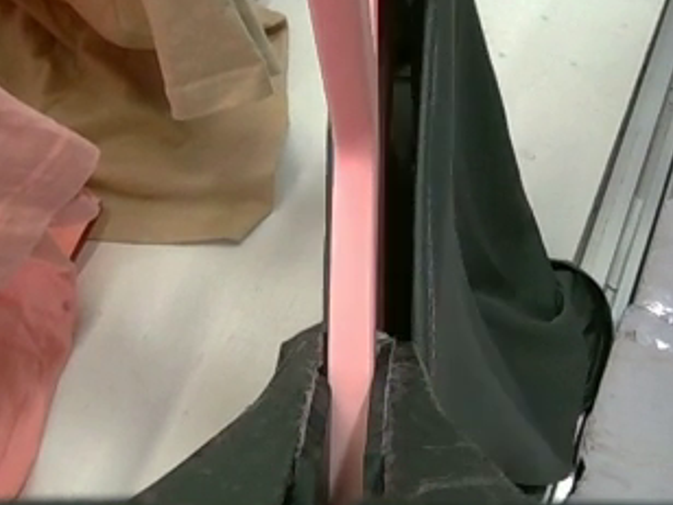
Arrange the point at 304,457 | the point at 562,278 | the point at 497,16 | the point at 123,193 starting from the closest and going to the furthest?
the point at 304,457 → the point at 562,278 → the point at 123,193 → the point at 497,16

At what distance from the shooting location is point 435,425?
10.2 centimetres

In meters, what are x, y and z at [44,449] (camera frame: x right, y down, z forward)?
(-0.189, 0.128, 0.568)

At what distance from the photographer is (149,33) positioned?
57.4 centimetres

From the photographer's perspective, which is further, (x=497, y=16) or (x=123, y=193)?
(x=497, y=16)

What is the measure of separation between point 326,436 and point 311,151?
0.554 metres

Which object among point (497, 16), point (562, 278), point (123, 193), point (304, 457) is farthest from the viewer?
point (497, 16)

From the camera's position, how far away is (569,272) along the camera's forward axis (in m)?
0.560

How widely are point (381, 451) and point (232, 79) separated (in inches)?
17.35

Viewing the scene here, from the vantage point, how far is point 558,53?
26.25 inches

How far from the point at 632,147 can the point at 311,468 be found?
0.584 m

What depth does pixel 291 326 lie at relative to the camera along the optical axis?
1.923 feet

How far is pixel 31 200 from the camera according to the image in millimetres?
415

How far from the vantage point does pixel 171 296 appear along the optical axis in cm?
60.8

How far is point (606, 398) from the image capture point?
0.535m

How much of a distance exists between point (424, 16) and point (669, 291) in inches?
17.21

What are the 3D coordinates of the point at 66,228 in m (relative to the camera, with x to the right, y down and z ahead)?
(-0.189, -0.017, 0.616)

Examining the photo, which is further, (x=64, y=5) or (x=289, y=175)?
(x=64, y=5)

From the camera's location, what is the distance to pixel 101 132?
65.5 centimetres

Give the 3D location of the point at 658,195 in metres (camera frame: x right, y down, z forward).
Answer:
(0.231, -0.041, 0.601)

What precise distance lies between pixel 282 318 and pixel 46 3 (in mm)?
331

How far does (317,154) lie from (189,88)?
151 millimetres

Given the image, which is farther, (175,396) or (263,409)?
(175,396)
